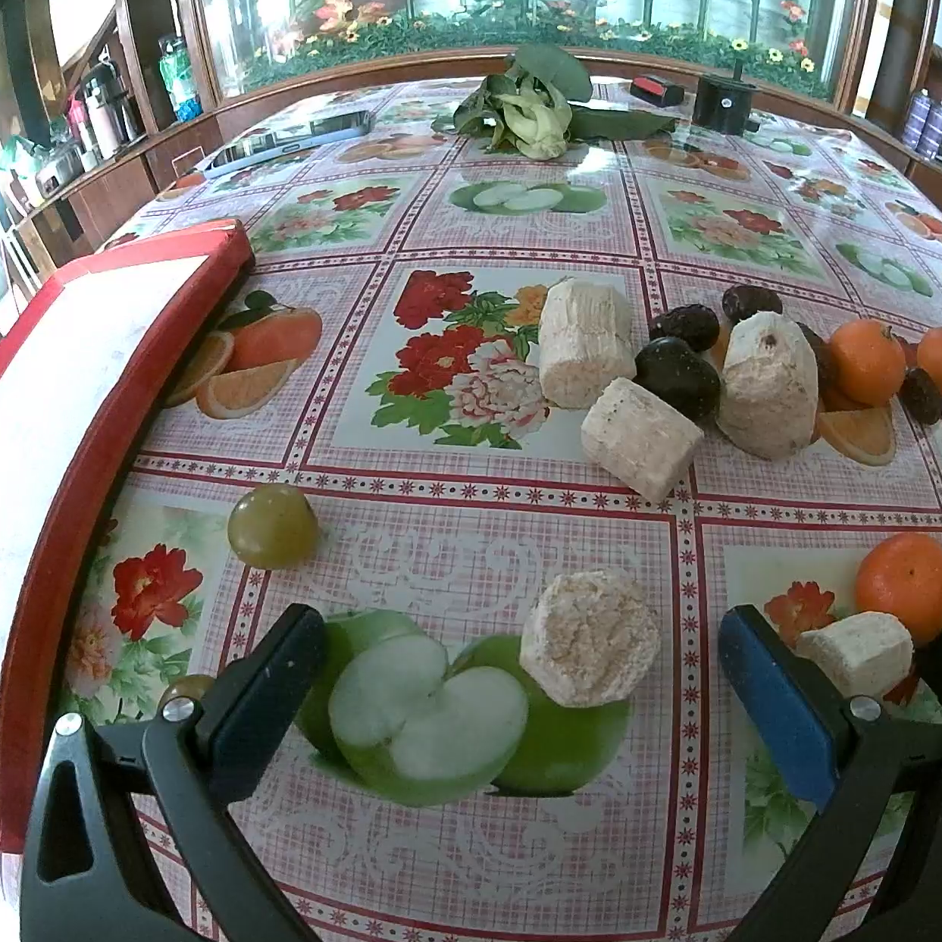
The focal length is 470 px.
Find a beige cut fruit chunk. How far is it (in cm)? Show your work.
Pixel: (631, 431)
Edge pixels: (613, 475), (664, 401)
Apparent span = √((664 - 613)² + (475 - 401)²) = 90 px
Real span ≈ 2.4 cm
Distance from the camera = focal length · real span / apparent span = 470 · 2.4 / 90 = 12.5 cm
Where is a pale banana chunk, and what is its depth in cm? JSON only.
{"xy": [770, 373], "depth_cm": 11.6}
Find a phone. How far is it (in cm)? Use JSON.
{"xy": [261, 144], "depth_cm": 31.0}
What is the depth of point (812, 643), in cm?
9.2
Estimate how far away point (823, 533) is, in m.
0.123
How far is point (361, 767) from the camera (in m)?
0.090
